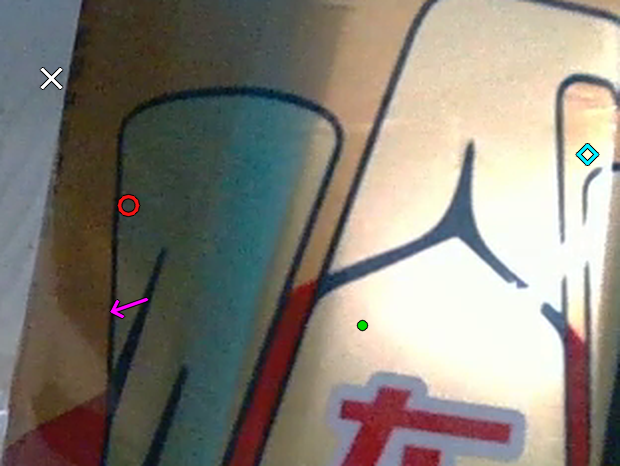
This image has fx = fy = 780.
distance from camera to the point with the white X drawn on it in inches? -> Roughly 12.5 inches from the viewpoint.
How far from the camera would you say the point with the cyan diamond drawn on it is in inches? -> It's 2.4 inches away.
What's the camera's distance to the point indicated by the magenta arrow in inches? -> Somewhere near 2.4 inches.
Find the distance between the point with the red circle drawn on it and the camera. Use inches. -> I'd estimate 2.4 inches.
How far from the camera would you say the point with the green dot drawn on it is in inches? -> Depth: 2.3 inches.
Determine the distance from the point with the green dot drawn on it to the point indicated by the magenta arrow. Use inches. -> That's roughly 0.8 inches.
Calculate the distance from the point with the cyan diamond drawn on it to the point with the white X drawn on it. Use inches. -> I'd say 11.5 inches.
